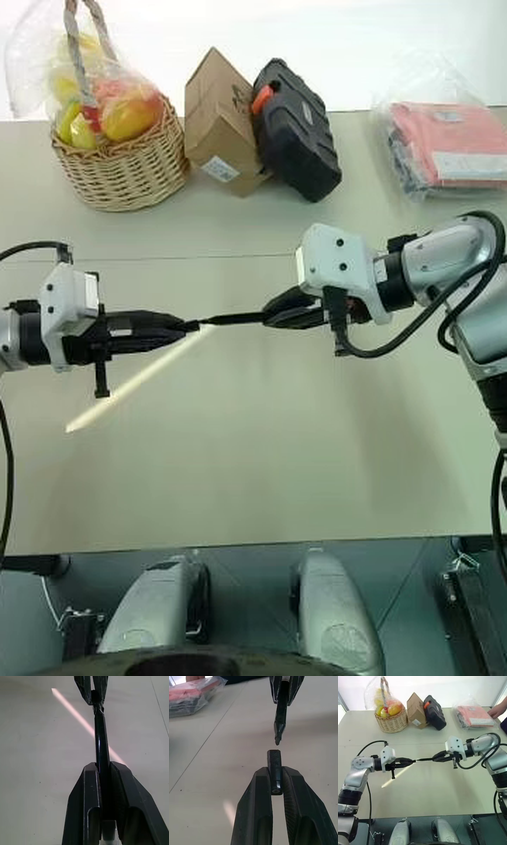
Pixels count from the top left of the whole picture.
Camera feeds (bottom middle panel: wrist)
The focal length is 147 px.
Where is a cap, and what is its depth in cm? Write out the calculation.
Position in the image: (274, 770)
Edges: (273, 750), (278, 795)
Apparent size = √((278 − 273)² + (795 − 750)²) = 45 px
Physical size ≈ 3.1 cm
Distance = focal length × physical size ÷ apparent size = 147 × 3.1 ÷ 45 = 10.1 cm
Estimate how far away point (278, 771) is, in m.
0.10
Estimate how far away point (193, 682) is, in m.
0.54
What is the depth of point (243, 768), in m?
0.25
